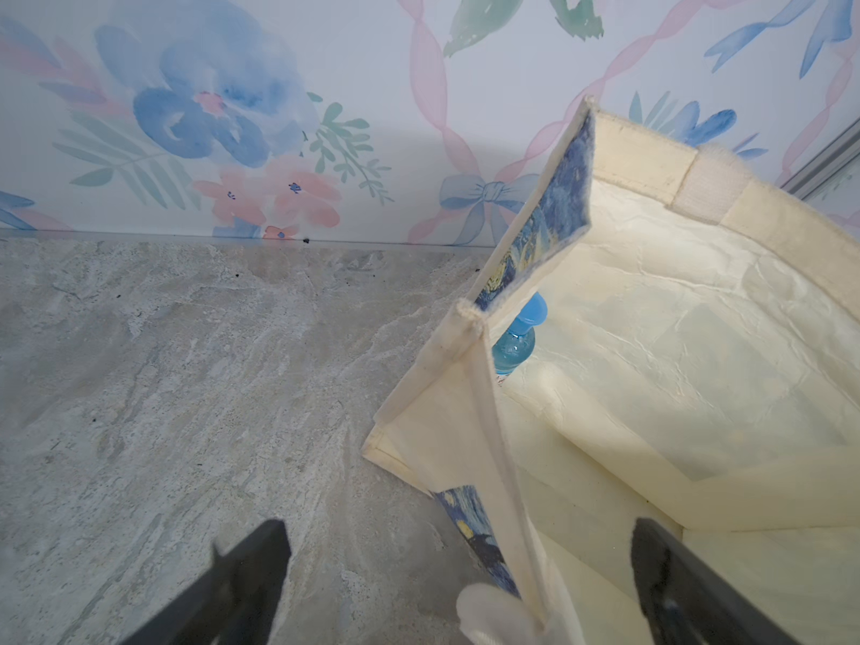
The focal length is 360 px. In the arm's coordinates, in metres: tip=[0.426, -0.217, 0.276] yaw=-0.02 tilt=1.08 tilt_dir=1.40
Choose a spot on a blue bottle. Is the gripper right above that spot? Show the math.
Blue bottle: pixel (514, 348)
Where the gripper would land: (376, 570)
Offset right in the image ≈ 0.079 m
Offset up in the image ≈ 0.136 m
Image right, in the arm's axes = (cos(yaw), sin(yaw)) = (cos(-0.02), sin(-0.02)) = (1.000, -0.020)
Image up, in the arm's axes = (-sin(yaw), cos(yaw)) = (0.020, 1.000)
Move = offset right · image right + offset up · image up = 0.079 · (1.000, -0.020) + 0.136 · (0.020, 1.000) = (0.082, 0.134) m
Target = tip + move = (0.426, -0.217) + (0.082, 0.134) = (0.508, -0.083) m
Distance to move = √(0.082² + 0.134²) = 0.157 m
Lined up (within 0.02 m)? 0.157 ≥ 0.02, so no
